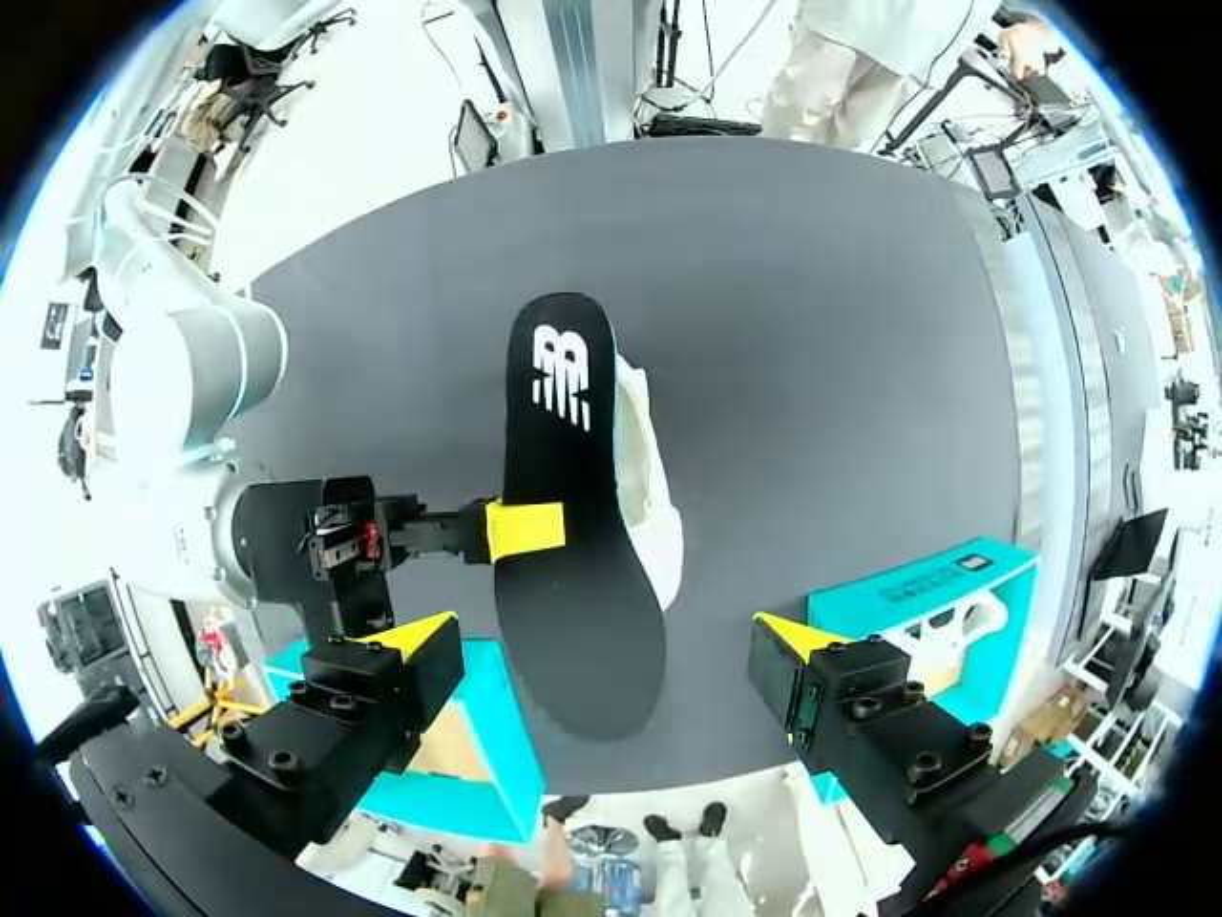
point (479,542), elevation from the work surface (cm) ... 29.9
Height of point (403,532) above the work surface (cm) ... 30.4
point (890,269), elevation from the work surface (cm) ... 0.0
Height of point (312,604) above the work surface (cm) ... 32.5
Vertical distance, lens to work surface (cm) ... 46.8
